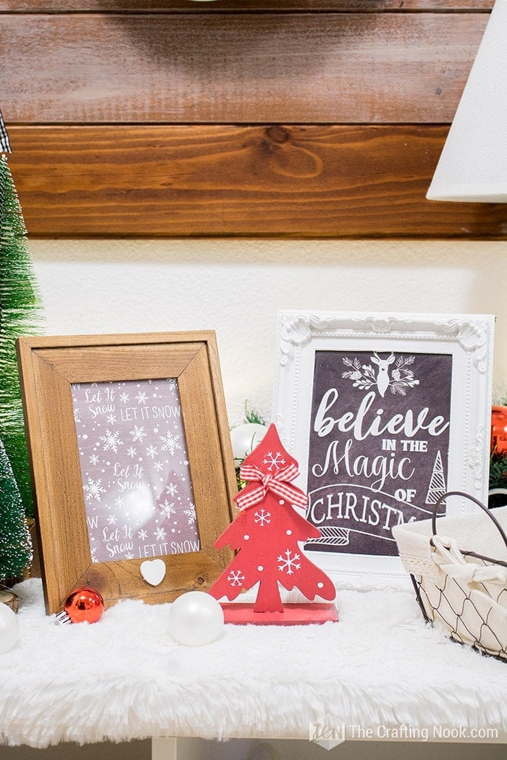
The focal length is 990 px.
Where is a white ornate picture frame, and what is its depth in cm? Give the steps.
Location: (382, 425)
Endpoints: (355, 584), (400, 315)
Apparent size = √((400 − 355)² + (584 − 315)²) = 273 px
Actual size ≈ 29.0 cm
Distance from the camera = focal length × actual size / apparent size = 990 × 29.0 / 273 = 105.2 cm
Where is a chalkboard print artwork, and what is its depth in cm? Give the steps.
Location: (375, 446)
Endpoints: (351, 552), (397, 352)
Apparent size = √((397 − 351)² + (552 − 352)²) = 205 px
Actual size ≈ 21.8 cm
Distance from the camera = focal length × actual size / apparent size = 990 × 21.8 / 205 = 105.3 cm
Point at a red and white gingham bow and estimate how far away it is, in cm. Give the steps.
Location: (271, 485)
Endpoints: (239, 493), (306, 494)
Apparent size = √((306 − 239)² + (494 − 493)²) = 67 px
Actual size ≈ 6.4 cm
Distance from the camera = focal length × actual size / apparent size = 990 × 6.4 / 67 = 94.6 cm
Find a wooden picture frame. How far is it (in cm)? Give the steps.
Location: (70, 480)
Endpoints: (118, 336), (134, 598)
Apparent size = √((134 − 118)² + (598 − 336)²) = 262 px
Actual size ≈ 26.3 cm
Distance from the camera = focal length × actual size / apparent size = 990 × 26.3 / 262 = 99.4 cm
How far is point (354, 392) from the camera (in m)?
1.064
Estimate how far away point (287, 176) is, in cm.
117.6
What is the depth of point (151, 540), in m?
0.988
